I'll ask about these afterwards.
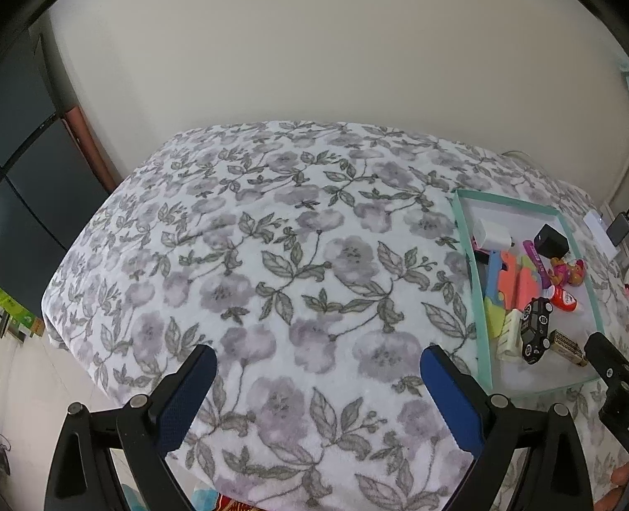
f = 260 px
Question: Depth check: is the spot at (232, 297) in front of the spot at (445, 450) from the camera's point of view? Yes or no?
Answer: No

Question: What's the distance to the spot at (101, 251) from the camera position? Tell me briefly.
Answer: Maybe 41 centimeters.

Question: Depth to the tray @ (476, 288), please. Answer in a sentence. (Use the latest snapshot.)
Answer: The depth is 25 centimeters.

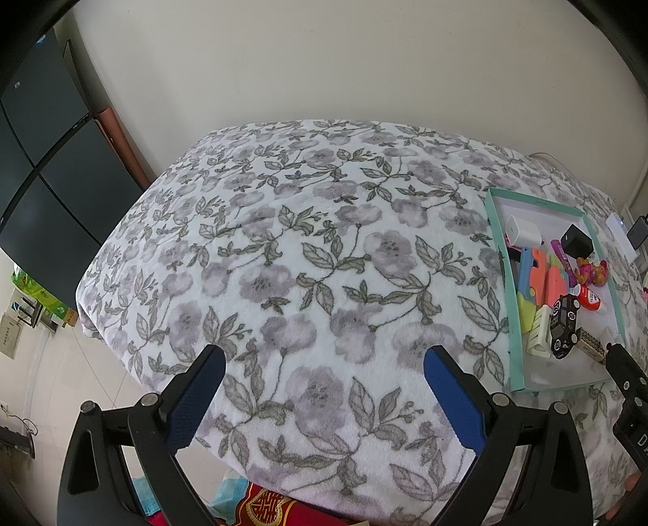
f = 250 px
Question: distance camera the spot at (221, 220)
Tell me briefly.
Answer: Approximately 40 centimeters.

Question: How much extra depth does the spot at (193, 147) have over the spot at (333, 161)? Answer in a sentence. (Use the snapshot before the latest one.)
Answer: My estimate is 16 centimeters.

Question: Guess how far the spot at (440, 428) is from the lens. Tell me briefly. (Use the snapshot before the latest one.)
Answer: About 18 centimeters.

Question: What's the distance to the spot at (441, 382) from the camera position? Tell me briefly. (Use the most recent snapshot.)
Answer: 9 centimeters from the camera.

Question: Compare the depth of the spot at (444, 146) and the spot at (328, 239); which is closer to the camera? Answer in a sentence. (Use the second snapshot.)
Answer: The spot at (328, 239) is the nearer one.

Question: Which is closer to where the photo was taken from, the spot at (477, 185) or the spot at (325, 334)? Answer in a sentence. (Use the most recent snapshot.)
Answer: It looks like the spot at (325, 334) is nearer.

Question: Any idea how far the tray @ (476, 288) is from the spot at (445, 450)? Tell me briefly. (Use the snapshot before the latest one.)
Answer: roughly 18 centimeters

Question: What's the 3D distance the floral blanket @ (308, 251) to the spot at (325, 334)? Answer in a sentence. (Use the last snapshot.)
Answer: That's roughly 12 centimeters.

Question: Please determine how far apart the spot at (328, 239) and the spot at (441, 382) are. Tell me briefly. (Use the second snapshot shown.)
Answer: Around 27 centimeters.

